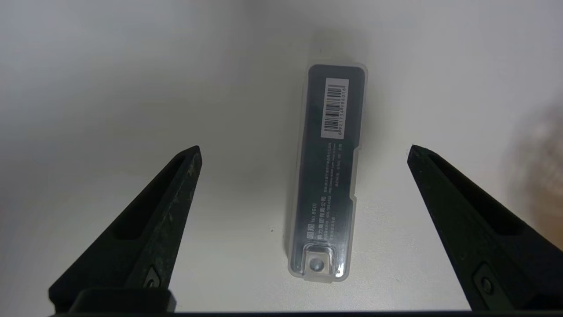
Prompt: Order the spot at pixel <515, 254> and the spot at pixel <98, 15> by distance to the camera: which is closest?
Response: The spot at pixel <515, 254>

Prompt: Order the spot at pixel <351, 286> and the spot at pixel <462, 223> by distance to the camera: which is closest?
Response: The spot at pixel <462, 223>

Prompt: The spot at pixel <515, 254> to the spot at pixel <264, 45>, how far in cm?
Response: 16.6 centimetres

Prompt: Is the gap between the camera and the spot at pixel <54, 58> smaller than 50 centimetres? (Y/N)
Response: Y

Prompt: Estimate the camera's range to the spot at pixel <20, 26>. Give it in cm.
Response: 19.6 centimetres

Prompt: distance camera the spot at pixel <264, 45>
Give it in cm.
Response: 18.4 centimetres

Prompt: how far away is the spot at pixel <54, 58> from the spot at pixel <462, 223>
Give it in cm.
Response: 25.5 centimetres

